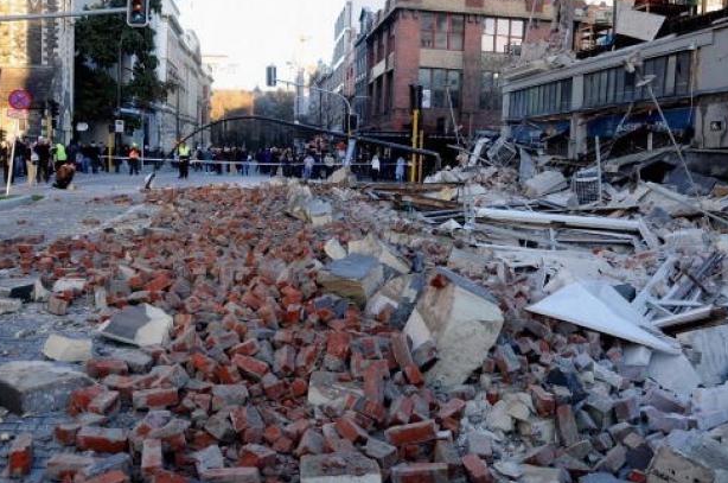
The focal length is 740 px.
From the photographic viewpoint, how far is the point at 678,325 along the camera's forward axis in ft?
25.4

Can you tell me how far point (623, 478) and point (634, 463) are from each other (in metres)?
0.17

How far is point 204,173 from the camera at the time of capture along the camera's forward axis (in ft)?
147

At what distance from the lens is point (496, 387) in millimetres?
5165

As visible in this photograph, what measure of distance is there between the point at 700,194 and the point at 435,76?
1521 inches

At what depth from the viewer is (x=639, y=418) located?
5.09m

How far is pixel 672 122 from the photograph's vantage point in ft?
83.1

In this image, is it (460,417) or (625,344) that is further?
(625,344)

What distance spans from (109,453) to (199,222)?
371 inches

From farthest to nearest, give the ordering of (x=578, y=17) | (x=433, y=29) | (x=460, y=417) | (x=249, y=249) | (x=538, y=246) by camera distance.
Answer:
(x=433, y=29) → (x=578, y=17) → (x=538, y=246) → (x=249, y=249) → (x=460, y=417)

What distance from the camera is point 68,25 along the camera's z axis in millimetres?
49174

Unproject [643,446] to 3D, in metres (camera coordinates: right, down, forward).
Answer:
(1.68, 1.24, 4.49)

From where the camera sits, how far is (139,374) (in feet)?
16.4

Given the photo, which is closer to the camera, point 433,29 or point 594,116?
point 594,116

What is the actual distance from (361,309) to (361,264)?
0.57 meters

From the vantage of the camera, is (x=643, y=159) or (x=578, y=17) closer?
(x=643, y=159)

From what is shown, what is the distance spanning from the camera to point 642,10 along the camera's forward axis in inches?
1194

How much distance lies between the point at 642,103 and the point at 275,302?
80.2 feet

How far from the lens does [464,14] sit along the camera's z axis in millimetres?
55319

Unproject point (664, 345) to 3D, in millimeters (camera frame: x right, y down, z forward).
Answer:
(2555, 888, 6335)

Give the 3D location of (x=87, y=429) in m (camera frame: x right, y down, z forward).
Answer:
(-1.52, 1.03, 4.02)

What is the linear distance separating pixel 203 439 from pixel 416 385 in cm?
162

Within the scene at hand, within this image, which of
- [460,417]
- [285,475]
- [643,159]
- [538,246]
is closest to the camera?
[285,475]
